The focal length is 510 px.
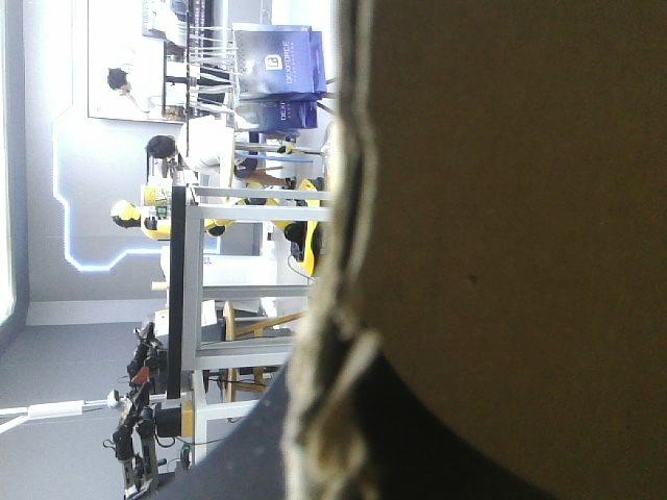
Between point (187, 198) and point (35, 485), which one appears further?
point (35, 485)

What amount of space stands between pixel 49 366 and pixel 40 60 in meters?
2.474

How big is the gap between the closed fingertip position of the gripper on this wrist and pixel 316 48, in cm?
247.0

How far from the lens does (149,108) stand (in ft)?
14.124

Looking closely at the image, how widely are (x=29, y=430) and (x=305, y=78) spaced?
11.309 ft

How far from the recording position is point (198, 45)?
4.045 metres

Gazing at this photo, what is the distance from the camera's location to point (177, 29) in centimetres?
396.2

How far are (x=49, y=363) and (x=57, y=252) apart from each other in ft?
3.135

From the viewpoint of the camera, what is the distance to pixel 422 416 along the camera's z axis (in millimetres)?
77

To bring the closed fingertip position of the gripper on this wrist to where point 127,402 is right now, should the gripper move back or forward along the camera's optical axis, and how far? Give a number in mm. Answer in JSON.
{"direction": "forward", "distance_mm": 2055}

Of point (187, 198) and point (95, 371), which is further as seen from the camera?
point (95, 371)

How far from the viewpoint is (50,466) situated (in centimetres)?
370.3

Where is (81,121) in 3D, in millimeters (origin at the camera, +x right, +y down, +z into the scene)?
(-2058, -858, 4323)

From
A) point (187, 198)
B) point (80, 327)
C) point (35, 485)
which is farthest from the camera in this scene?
point (80, 327)

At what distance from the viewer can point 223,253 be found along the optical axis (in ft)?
20.628

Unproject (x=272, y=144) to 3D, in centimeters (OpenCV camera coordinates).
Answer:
(-60.6, -85.4, 548.1)

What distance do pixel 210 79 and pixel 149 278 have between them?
2413 mm

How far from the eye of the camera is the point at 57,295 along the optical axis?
477.2 cm

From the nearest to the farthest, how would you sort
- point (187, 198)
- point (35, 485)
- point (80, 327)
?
point (187, 198) → point (35, 485) → point (80, 327)

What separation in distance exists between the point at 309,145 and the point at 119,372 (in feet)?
9.263

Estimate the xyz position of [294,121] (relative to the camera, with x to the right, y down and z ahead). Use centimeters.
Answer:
(-19.0, -55.9, 279.2)

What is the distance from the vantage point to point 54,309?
4.995m

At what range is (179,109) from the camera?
4.170m

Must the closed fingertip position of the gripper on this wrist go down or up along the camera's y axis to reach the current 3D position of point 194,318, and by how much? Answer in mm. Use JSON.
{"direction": "down", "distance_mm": 373}

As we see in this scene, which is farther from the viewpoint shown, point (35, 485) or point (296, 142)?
point (296, 142)

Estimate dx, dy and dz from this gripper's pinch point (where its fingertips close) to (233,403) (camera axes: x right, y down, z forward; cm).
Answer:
(-43.0, 77.6, 220.7)

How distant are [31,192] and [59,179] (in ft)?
0.802
